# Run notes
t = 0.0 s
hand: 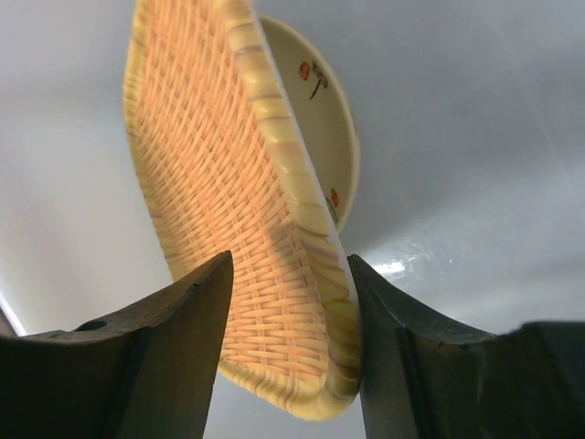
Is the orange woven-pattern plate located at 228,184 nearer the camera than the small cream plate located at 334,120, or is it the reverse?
The orange woven-pattern plate
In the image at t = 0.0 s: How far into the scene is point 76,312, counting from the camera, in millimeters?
217 mm
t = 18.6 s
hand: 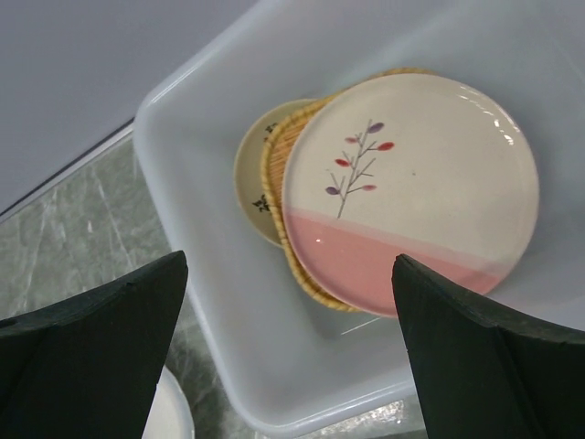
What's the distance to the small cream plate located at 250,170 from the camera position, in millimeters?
362 mm
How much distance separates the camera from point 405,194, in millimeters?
306 mm
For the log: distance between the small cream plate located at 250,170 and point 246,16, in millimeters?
137 mm
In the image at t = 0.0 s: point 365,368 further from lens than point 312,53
No
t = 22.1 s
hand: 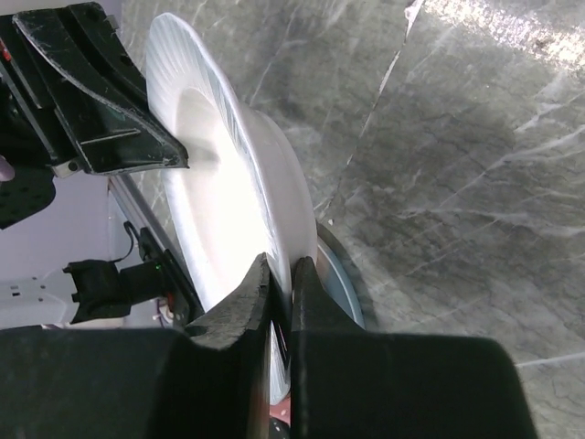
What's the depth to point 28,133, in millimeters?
274 mm
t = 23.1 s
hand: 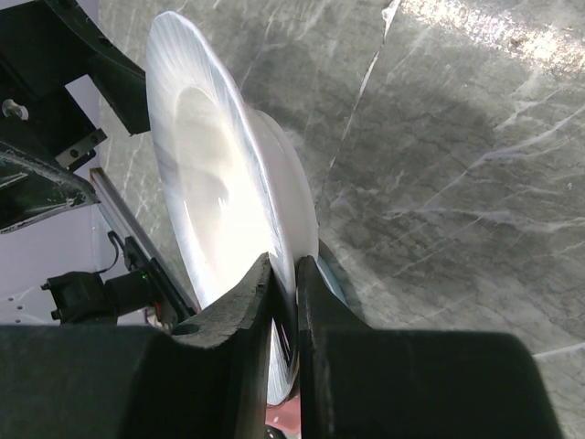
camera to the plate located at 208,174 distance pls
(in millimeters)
227 mm
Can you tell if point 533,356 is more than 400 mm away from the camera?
No
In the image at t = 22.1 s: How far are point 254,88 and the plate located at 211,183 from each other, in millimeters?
156 mm
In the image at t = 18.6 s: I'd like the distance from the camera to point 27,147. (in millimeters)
489 mm
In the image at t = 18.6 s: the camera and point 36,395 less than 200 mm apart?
Yes
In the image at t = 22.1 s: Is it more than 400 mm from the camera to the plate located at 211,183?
No
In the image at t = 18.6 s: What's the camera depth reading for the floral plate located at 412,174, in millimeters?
305 mm
